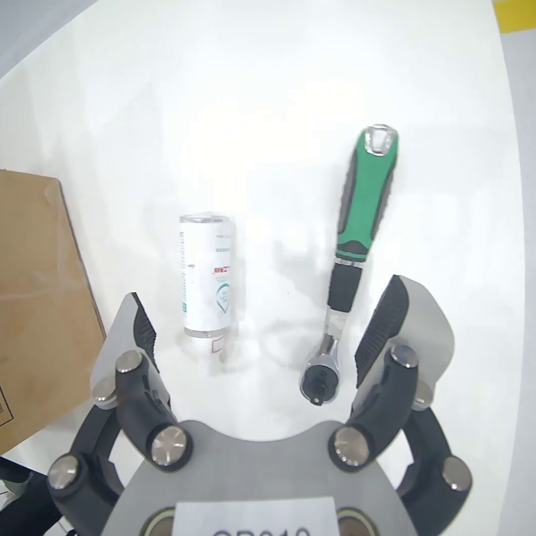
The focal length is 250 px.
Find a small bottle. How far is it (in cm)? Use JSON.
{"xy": [207, 274], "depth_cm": 17.9}
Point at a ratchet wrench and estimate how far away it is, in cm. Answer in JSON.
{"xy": [355, 253], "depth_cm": 16.3}
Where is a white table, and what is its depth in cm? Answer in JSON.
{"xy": [282, 127], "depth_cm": 18.1}
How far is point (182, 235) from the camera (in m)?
0.18
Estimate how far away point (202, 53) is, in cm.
18.8
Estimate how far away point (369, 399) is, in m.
0.07
